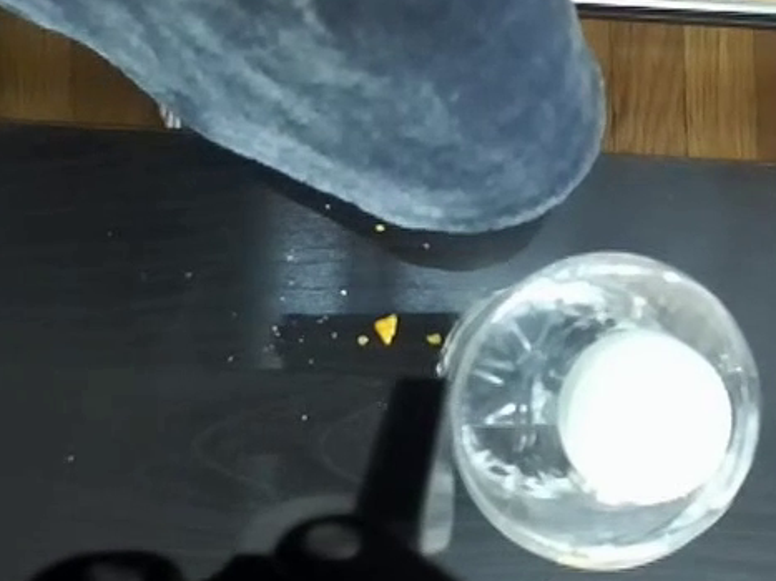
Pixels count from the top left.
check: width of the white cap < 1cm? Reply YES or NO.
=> NO.
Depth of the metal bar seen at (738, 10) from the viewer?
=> Around 78.5cm.
